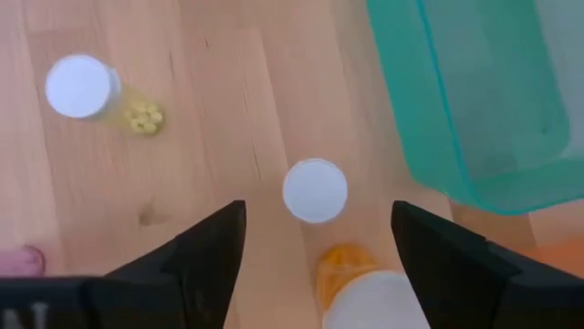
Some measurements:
Question: how do i move the hand so it points straight at the white-capped bottle at (314,190), left/right and up/down
Answer: Slide 0.1 centimetres left and 0.5 centimetres up.

Question: How far forward until the jaws are level with the white-capped bottle at (314,190)?
Answer: The white-capped bottle at (314,190) is 1.1 centimetres ahead.

Question: Does aligning the hand with the wider-capped orange bottle at (366,291) involve moving right?
Answer: Yes

